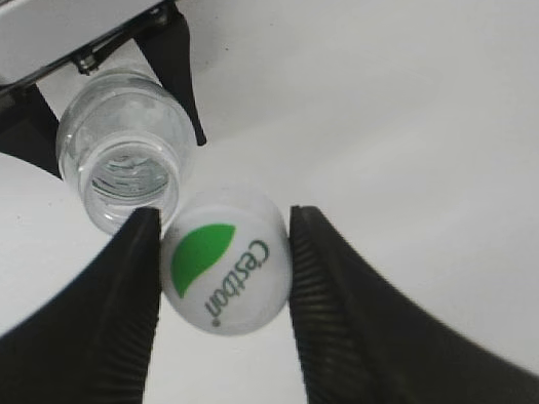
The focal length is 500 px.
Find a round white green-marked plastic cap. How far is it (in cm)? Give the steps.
Location: (224, 272)
Endpoints: (225, 189), (225, 335)
Span in pixels = 335 − 189 = 146 px
Real span ≈ 3.4 cm
Depth = focal length × real span ÷ span in pixels = 500 × 3.4 ÷ 146 = 11.6 cm
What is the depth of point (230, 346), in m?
0.36
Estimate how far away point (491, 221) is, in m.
0.39
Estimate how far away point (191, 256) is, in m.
0.12
